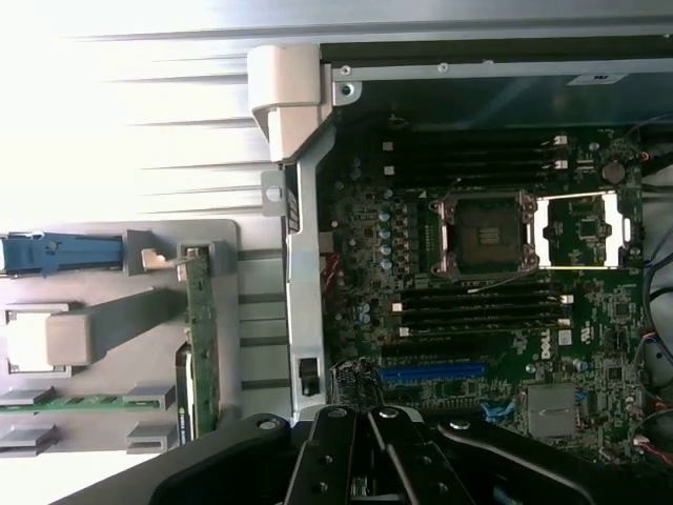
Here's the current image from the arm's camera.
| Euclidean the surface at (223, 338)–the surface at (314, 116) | 23.9 cm |
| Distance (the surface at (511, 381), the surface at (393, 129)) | 24.4 cm |
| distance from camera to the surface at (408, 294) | 35.8 cm |
